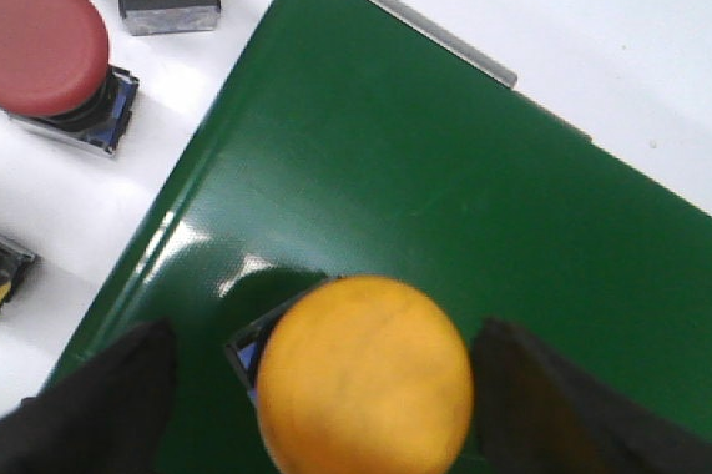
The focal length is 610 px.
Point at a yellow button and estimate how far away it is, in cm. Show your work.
Pixel: (365, 378)
Endpoints: (257, 393), (471, 393)
Apparent span = 471 - 257 = 214 px
Physical span ≈ 3.9 cm
Distance = focal length × physical span / apparent span = 610 × 3.9 / 214 = 11.1 cm
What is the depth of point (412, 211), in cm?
18.6
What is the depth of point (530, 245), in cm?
19.3
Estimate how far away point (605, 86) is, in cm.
28.3
